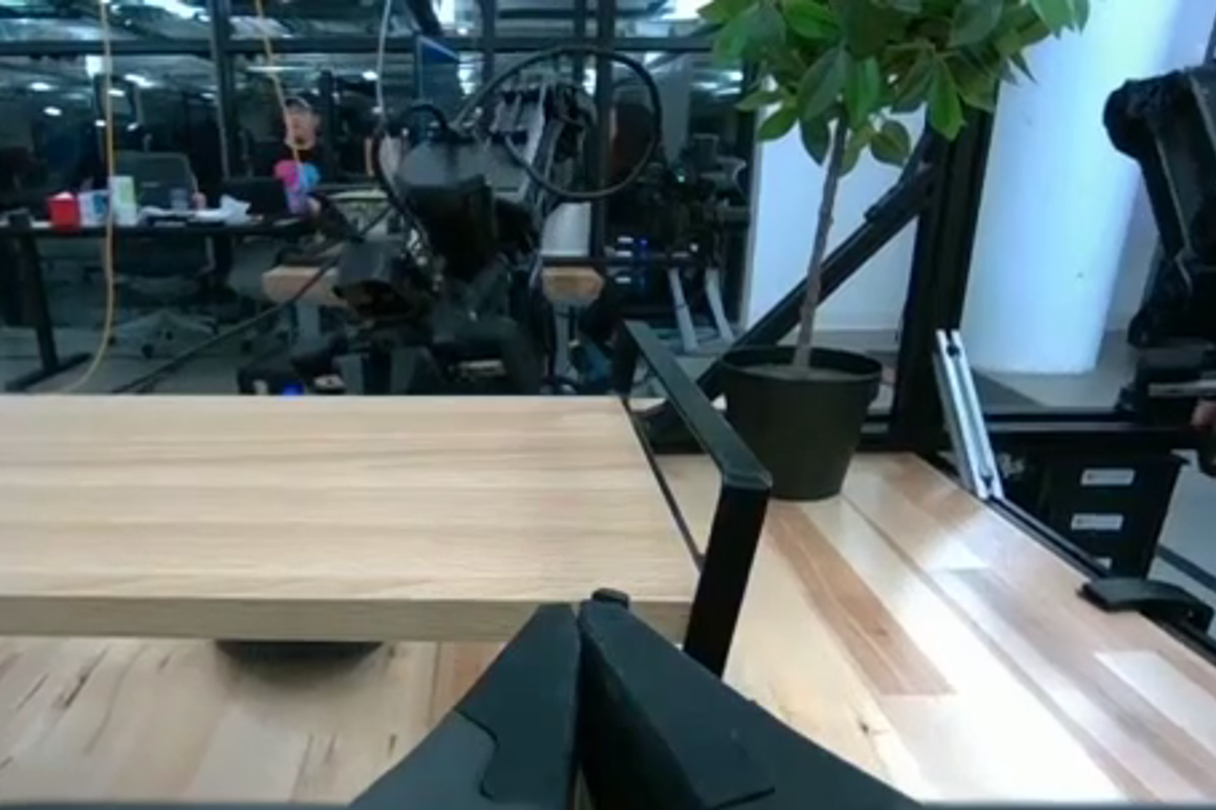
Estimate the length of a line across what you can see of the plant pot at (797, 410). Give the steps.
Physical size ≈ 9.8 cm
Opposite edges: (800, 370), (800, 498)
Apparent size = 498 − 370 = 128 px
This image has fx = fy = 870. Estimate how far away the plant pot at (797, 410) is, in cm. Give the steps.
Distance from the camera = focal length × physical size / apparent size = 870 × 9.8 / 128 = 66.6 cm
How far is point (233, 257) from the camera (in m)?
3.176
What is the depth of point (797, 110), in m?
0.529
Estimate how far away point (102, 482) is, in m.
0.265
